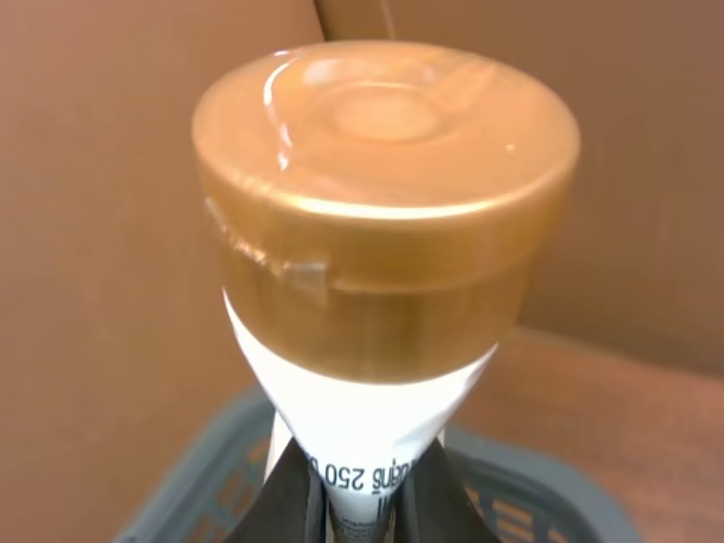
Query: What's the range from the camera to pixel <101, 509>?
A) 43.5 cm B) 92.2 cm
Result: A
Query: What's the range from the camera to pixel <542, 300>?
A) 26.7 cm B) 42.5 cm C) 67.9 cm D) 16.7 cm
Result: C
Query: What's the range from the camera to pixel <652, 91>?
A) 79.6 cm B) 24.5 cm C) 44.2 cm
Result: C
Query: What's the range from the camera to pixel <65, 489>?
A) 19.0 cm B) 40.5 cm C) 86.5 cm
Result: B
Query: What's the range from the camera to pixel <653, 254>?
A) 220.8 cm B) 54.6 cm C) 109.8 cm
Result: B
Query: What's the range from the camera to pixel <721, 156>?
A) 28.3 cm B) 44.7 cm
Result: B
